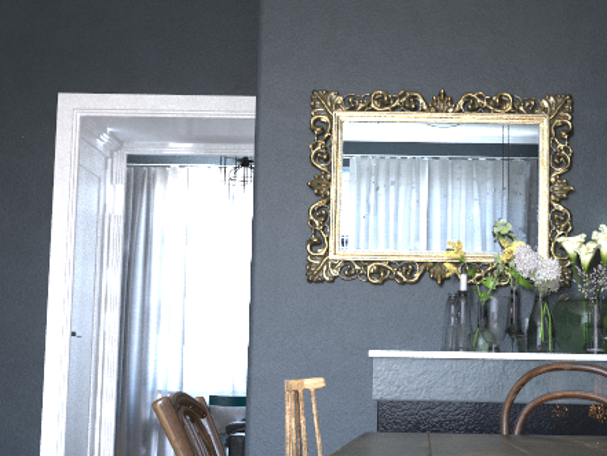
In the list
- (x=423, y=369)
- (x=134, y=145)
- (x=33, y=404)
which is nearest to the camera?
(x=423, y=369)

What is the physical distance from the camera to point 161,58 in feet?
20.4

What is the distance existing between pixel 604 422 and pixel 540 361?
304 millimetres

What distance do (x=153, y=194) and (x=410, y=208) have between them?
247 inches

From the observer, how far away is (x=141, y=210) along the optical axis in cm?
1085

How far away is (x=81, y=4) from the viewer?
20.7 ft

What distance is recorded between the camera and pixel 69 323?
607cm

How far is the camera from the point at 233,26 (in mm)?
6207

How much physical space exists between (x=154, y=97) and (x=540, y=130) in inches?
84.9

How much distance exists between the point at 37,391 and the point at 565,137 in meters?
2.88

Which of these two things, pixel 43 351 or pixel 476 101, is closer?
pixel 476 101

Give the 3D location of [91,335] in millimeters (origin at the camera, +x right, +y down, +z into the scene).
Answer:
(-1147, 587, 6776)

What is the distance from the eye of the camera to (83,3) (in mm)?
6296

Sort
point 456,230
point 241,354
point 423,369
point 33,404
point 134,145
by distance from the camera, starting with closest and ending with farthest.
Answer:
point 423,369, point 456,230, point 33,404, point 134,145, point 241,354

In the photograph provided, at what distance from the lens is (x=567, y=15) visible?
16.0ft

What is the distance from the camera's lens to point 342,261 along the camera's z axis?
4.82 m

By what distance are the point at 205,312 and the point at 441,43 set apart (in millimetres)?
6061

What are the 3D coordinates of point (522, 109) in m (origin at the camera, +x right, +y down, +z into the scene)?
(0.87, -0.47, 4.83)

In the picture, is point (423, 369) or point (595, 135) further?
point (595, 135)

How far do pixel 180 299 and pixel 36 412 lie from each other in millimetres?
4653

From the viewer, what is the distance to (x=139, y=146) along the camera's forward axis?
7113mm

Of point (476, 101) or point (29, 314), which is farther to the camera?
point (29, 314)

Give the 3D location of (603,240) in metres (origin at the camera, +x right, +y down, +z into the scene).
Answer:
(1.13, 0.05, 4.53)
